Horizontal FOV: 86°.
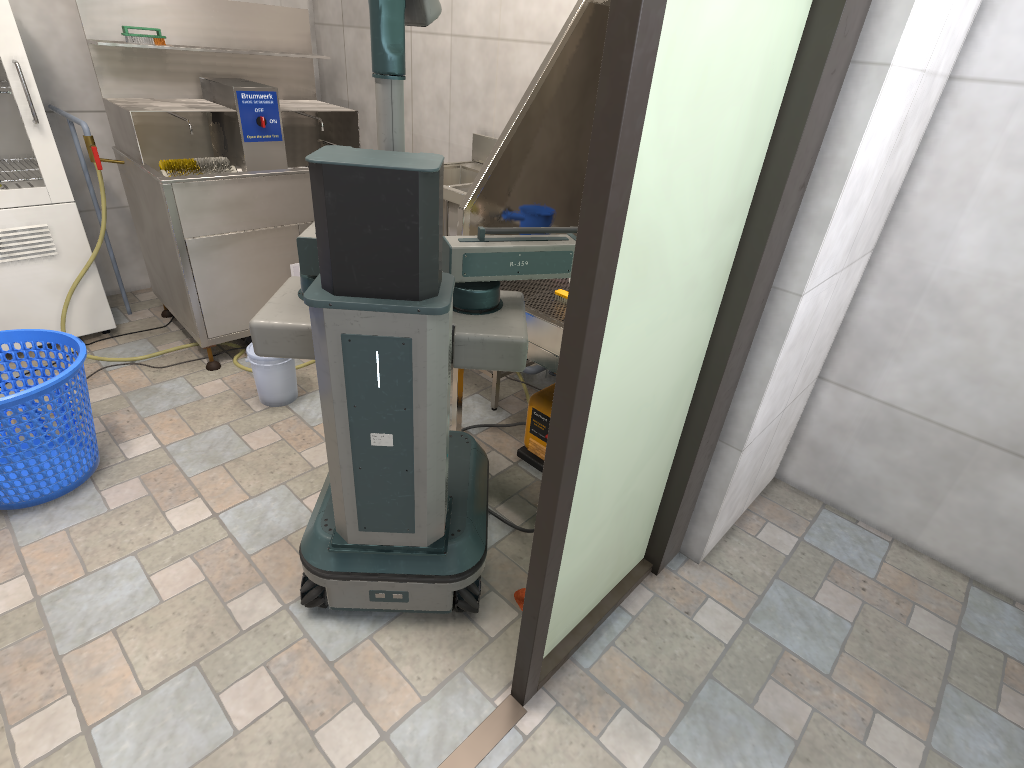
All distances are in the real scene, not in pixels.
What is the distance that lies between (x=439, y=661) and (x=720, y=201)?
1.232m

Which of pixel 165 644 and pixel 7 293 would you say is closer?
pixel 165 644

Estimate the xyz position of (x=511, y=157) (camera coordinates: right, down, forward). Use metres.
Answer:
(-0.002, -0.696, 1.679)

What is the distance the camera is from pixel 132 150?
221.9 cm

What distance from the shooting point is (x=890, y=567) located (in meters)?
1.759

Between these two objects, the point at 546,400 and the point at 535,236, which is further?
the point at 546,400

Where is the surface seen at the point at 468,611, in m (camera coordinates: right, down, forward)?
(-0.115, 0.603, 1.449)

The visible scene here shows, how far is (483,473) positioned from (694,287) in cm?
87.2

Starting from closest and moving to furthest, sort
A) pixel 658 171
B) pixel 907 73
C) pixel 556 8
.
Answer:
pixel 658 171 → pixel 907 73 → pixel 556 8

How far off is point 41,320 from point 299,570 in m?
1.851

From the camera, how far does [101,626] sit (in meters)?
1.377

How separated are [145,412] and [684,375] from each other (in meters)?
2.026

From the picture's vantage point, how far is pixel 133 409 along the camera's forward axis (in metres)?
2.139

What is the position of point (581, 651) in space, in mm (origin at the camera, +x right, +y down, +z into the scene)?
(181, 697, 1425)

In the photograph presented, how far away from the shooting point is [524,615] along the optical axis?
45.23 inches

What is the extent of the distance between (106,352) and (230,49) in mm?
1475

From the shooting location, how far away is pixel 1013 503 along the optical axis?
1605 mm

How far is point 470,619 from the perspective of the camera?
1.478 metres

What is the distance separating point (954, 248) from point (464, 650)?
5.607ft

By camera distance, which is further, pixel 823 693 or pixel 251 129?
pixel 251 129

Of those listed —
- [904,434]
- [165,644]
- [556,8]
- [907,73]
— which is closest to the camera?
[907,73]

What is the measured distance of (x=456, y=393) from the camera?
6.461ft

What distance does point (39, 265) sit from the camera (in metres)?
2.305
